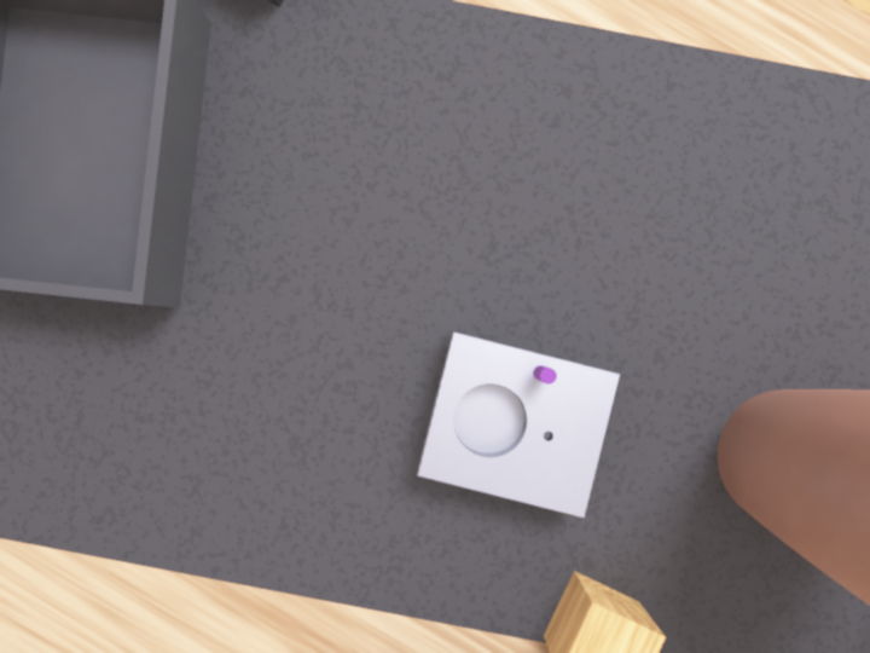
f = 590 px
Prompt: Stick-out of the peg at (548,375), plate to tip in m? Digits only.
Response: 0.020

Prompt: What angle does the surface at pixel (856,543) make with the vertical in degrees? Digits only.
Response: 2

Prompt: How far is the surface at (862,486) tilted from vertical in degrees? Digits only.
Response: 1

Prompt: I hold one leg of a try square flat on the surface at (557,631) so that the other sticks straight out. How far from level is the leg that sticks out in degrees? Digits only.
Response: 0

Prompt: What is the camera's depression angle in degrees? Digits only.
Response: 89

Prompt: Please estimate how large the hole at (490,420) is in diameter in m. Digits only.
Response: 0.036

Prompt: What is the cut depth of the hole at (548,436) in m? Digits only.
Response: 0.008

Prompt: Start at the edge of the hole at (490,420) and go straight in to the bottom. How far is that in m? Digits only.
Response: 0.011

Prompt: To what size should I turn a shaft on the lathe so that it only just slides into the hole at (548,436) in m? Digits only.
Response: 0.005

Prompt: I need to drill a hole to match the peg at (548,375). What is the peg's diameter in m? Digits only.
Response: 0.007

